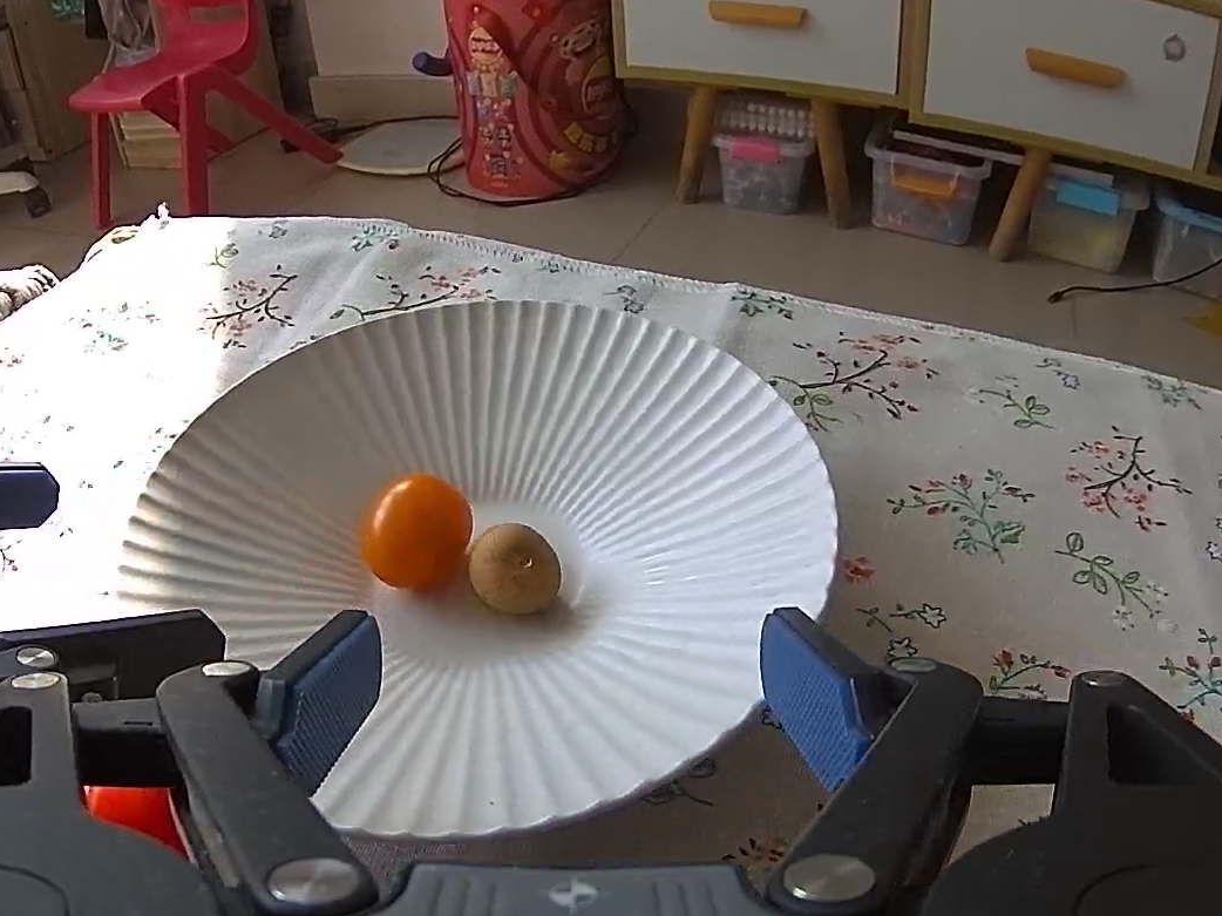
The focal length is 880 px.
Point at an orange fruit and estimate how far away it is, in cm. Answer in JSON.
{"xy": [416, 531], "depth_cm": 24.9}
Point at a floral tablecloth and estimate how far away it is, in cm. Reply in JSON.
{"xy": [1165, 541], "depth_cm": 25.8}
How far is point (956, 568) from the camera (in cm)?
25.9
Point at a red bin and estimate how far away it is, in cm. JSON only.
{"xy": [537, 77], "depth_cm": 113.3}
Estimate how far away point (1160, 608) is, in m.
0.237
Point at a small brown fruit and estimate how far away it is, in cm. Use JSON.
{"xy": [516, 567], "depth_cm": 23.9}
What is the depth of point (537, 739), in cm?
19.6
